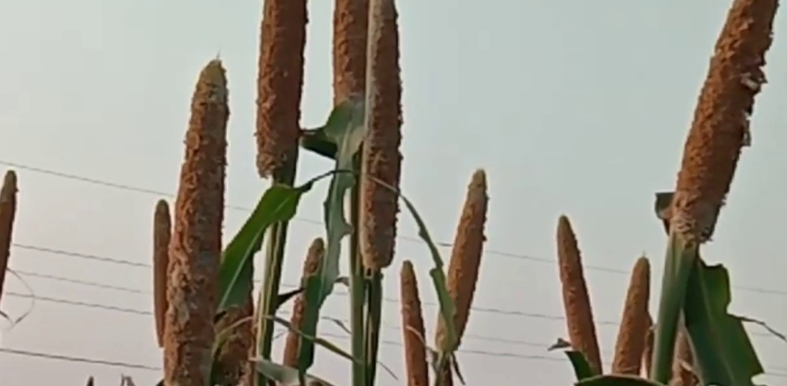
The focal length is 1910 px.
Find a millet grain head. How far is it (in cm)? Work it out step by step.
Pixel: (465, 257)
Endpoints: (448, 379), (481, 169)
Apparent size = √((481 − 448)² + (379 − 169)²) = 213 px
Physical size ≈ 23.9 cm
Depth = focal length × physical size / apparent size = 1910 × 23.9 / 213 = 214.3 cm
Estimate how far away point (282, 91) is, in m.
1.839
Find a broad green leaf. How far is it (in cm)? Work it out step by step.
Pixel: (334, 216)
Endpoints: (303, 371), (352, 98)
Apparent size = √((352 − 303)² + (371 − 98)²) = 277 px
Physical size ≈ 27.5 cm
Depth = focal length × physical size / apparent size = 1910 × 27.5 / 277 = 189.6 cm
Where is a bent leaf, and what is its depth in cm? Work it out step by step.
Pixel: (253, 243)
Endpoints: (216, 311), (285, 185)
Apparent size = √((285 − 216)² + (311 − 185)²) = 144 px
Physical size ≈ 13.9 cm
Depth = focal length × physical size / apparent size = 1910 × 13.9 / 144 = 184.4 cm
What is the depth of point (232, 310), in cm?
186.7
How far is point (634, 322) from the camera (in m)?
2.125
